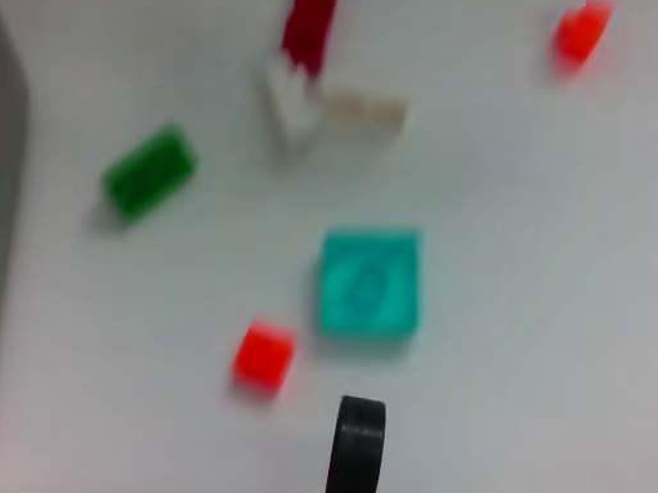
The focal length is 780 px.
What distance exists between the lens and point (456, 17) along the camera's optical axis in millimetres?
303

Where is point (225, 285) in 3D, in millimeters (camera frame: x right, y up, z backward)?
(-35, -13, -263)

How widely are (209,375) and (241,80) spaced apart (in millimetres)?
114

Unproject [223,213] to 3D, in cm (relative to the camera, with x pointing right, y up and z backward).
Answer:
(-3.7, 1.2, -27.3)

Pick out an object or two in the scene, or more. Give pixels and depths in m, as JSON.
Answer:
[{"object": "teal square block", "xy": [368, 286], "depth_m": 0.266}, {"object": "small red block", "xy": [265, 355], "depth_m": 0.258}, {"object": "white block", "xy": [330, 116], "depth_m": 0.295}, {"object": "dark red block", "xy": [313, 8], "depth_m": 0.313}, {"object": "green block", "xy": [150, 173], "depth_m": 0.285}]

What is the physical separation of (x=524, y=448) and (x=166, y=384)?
0.367 feet

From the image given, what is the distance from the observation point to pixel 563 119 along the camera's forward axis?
0.284 m

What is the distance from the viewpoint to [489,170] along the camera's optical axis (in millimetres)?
277

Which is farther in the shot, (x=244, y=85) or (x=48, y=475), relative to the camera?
(x=244, y=85)

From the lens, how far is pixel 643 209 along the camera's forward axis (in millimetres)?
269

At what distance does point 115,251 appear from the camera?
0.882ft

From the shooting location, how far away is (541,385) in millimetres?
247

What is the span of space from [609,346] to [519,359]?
28 mm

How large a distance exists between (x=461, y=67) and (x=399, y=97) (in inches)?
0.97

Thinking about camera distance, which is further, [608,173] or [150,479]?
[608,173]

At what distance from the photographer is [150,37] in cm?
30.5

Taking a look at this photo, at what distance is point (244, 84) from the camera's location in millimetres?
296
